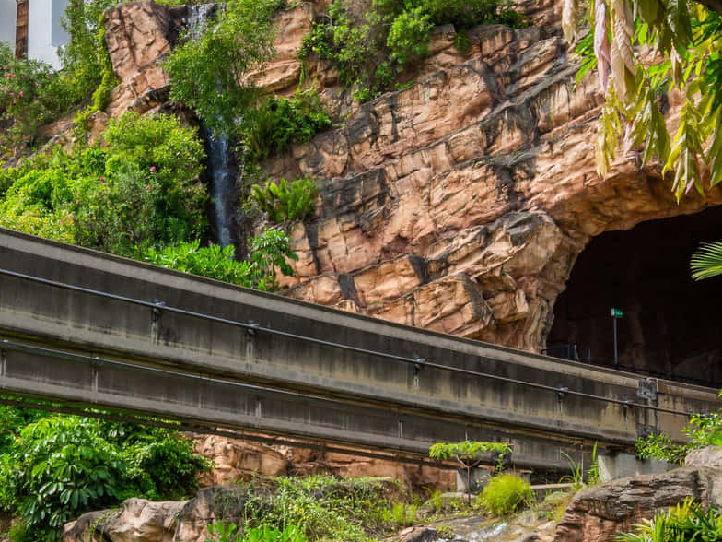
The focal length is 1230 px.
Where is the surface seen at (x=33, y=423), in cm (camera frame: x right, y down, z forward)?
(-558, 260, 2049)

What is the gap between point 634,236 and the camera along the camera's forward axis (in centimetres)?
3008

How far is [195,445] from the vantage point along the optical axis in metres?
21.8

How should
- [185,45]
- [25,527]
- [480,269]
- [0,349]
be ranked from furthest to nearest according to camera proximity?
[185,45] → [480,269] → [25,527] → [0,349]

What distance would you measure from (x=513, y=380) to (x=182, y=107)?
13143 millimetres

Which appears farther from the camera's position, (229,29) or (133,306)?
(229,29)

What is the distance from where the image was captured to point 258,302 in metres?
16.7

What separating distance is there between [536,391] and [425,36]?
10415 millimetres

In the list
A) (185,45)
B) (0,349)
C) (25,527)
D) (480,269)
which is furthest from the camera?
(185,45)

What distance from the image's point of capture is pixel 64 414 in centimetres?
1750

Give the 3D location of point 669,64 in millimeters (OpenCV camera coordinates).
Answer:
(1641, -1106, 6847)

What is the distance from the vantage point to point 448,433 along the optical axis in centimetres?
2008

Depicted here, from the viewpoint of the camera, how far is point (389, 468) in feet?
74.1

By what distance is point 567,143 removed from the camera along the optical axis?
82.6 feet

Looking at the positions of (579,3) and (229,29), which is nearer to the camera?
(579,3)

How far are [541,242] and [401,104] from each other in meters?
5.01

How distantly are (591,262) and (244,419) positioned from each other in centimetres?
1613

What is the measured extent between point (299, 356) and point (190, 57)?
1387 cm

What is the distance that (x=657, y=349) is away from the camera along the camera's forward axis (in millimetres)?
32840

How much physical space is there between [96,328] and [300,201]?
12654 mm

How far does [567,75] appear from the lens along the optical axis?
26007 millimetres

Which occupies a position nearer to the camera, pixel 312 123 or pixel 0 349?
pixel 0 349

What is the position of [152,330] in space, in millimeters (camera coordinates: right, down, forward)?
(-2641, 751, 15377)
